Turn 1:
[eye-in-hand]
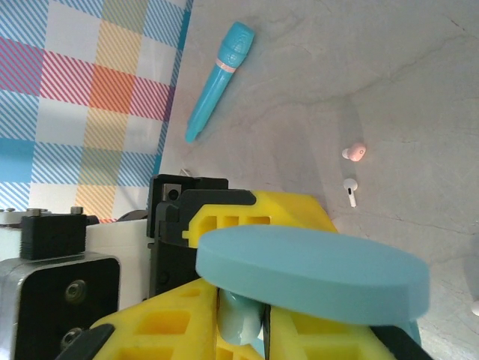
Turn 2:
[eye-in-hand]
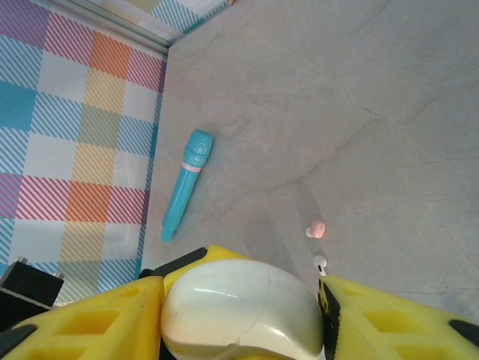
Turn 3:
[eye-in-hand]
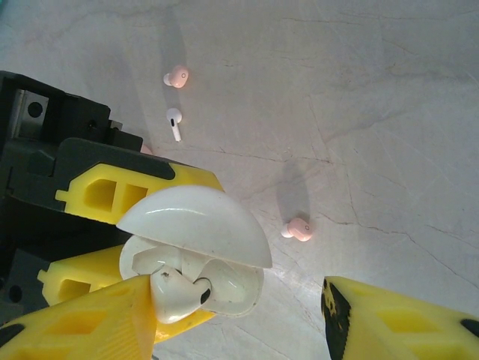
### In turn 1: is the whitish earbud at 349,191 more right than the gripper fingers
Yes

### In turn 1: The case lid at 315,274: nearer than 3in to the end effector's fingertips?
Yes

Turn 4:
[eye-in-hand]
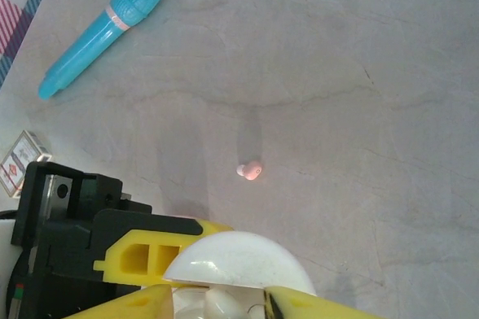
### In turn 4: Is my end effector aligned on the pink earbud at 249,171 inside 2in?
No

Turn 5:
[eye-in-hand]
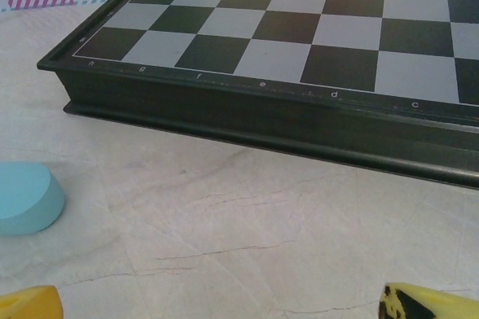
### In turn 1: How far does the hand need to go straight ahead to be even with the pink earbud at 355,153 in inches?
9.6in

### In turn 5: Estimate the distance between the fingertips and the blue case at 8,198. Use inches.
5.6in

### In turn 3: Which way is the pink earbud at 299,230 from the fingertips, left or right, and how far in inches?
2.1in to the right

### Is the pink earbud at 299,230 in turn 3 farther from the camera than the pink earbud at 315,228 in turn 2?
No

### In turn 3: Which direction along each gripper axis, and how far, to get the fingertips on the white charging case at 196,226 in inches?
0.5in to the left, then 1.0in up, then 0.1in back

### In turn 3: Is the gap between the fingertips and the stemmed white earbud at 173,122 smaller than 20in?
Yes

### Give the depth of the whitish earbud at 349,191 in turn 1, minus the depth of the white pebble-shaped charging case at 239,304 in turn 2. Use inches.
10.0in

